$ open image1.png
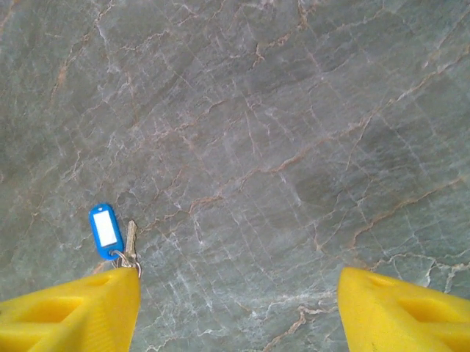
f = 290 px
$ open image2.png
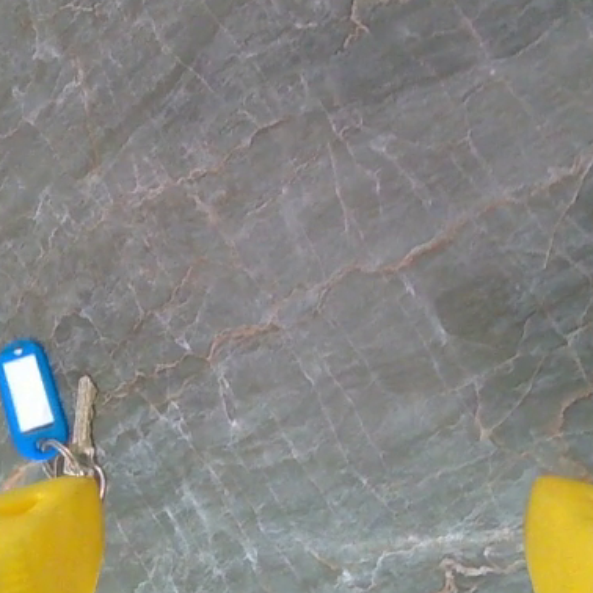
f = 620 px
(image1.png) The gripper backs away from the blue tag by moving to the right.
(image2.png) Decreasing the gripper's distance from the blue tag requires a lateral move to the left.
